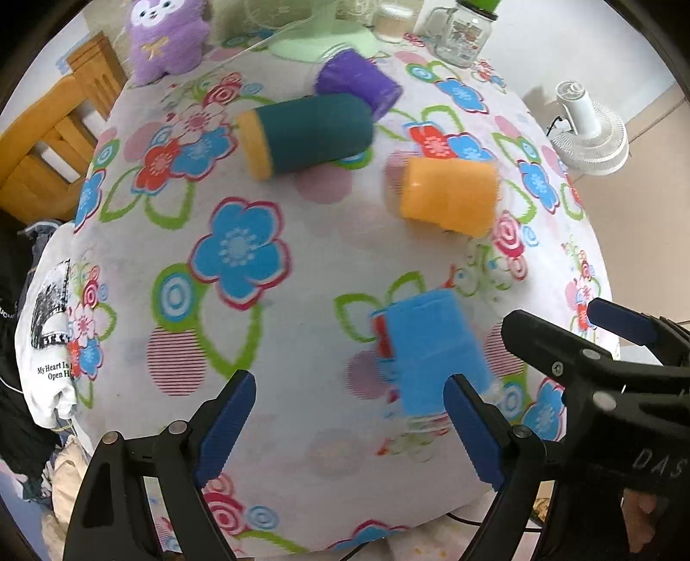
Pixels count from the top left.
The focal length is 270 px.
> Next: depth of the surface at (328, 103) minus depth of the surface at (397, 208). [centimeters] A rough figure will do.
-5 cm.
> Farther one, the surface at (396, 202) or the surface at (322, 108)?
The surface at (396, 202).
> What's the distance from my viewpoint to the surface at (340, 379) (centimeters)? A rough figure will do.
19 cm.
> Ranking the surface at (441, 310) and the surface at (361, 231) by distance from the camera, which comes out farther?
The surface at (361, 231).
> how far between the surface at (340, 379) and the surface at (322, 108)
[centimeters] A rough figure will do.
22 cm.
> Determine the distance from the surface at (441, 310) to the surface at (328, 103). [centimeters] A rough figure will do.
18 cm.
